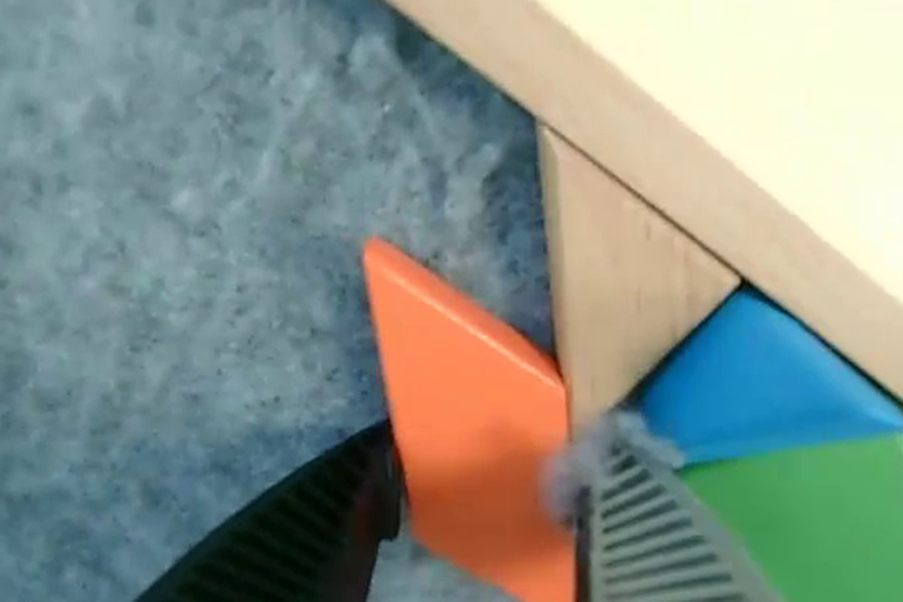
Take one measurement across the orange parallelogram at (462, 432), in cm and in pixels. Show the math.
Physical size ≈ 2.6 cm
Edges: (396, 445), (566, 414)
Apparent size = √((566 - 396)² + (445 - 414)²) = 173 px
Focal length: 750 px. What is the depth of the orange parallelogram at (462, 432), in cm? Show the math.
Distance = focal length × physical size / apparent size = 750 × 2.6 / 173 = 11.3 cm
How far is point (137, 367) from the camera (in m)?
0.114
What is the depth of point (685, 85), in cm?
9.2
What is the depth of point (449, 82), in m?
0.095
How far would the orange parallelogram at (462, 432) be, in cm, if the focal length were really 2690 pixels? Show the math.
Distance = focal length × physical size / apparent size = 2690 × 2.6 / 173 = 40.4 cm
